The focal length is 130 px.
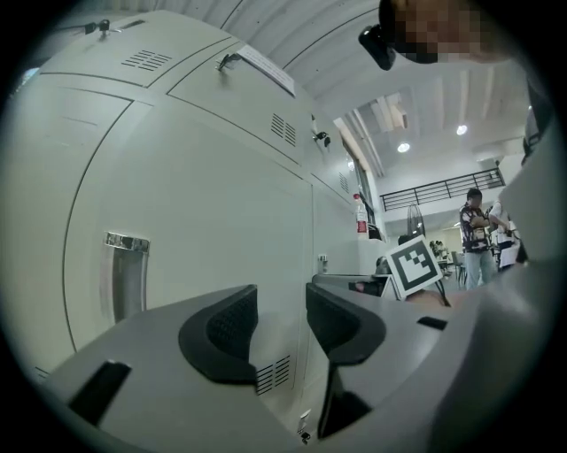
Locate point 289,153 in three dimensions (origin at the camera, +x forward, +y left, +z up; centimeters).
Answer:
(24.4, -1.3, 13.7)

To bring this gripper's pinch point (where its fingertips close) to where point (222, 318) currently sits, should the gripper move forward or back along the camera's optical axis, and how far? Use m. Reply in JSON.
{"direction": "back", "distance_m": 0.045}

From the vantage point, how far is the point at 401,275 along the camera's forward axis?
0.13m

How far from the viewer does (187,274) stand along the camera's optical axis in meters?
0.11

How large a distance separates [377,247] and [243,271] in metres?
0.52

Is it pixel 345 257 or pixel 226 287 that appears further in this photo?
pixel 345 257

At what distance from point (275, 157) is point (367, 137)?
5.41 metres

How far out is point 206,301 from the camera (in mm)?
74

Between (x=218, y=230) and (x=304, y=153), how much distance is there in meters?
0.25

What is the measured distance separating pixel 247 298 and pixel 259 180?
5.93 inches

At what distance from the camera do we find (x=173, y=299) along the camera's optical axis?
0.09m

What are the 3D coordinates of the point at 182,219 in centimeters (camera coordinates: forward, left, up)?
(11.1, 9.7, 0.3)

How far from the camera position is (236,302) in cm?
8.1

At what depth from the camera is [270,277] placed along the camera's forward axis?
171mm

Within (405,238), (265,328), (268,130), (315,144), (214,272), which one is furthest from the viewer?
(405,238)

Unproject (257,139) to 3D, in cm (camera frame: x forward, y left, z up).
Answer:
(19.3, 4.1, 13.6)

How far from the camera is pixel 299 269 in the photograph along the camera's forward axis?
0.690ft

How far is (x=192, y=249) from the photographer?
11.4 cm

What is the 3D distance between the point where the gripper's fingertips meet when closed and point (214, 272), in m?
0.08

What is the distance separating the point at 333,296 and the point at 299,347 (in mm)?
188

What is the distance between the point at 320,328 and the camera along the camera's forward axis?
0.288 ft

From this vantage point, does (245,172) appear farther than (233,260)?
Yes

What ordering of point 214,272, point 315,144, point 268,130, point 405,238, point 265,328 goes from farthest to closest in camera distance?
1. point 405,238
2. point 315,144
3. point 268,130
4. point 265,328
5. point 214,272

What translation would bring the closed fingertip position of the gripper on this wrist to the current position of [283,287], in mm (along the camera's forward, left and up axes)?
(72, 7, -40)

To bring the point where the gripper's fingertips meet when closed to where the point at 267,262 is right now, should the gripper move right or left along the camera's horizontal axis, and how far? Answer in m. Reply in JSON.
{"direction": "left", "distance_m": 0.027}

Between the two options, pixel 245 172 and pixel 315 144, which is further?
pixel 315 144

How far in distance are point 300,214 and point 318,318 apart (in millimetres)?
172
